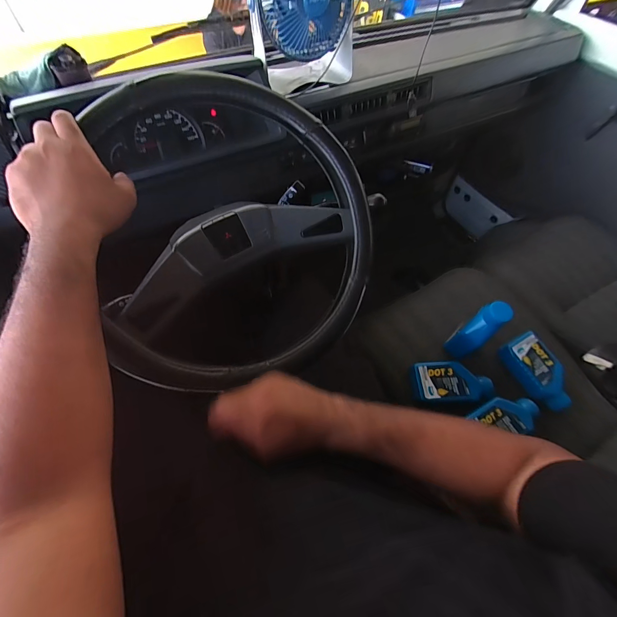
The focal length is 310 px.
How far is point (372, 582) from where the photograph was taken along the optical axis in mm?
223

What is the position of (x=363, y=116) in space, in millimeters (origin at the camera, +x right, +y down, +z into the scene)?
(119, -415, 673)

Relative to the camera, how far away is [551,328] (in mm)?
719

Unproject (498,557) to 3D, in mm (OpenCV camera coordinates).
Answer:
(127, 167, 209)

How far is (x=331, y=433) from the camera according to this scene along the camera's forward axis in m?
0.33

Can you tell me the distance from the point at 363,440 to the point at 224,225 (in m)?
0.32

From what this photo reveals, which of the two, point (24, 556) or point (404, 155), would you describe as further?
point (404, 155)

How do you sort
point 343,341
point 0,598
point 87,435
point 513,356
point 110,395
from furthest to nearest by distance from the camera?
point 513,356
point 343,341
point 110,395
point 87,435
point 0,598

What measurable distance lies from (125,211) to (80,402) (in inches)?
8.33

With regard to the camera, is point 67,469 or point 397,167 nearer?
point 67,469

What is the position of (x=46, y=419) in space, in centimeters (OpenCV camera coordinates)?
(-19.2, 8.2, 22.8)

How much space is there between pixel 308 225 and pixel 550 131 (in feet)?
4.03

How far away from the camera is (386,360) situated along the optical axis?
2.074ft

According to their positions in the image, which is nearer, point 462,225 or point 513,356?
point 513,356

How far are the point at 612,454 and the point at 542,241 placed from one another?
0.64 m

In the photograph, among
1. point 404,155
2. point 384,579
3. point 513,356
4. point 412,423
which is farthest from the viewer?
point 404,155

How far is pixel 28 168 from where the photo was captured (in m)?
0.31

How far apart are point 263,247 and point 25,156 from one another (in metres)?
0.26

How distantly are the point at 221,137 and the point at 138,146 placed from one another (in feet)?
0.50

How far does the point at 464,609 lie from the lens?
0.614 feet

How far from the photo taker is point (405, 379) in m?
0.61

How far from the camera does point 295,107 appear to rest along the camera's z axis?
42.1cm

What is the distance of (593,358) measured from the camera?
27.28 inches
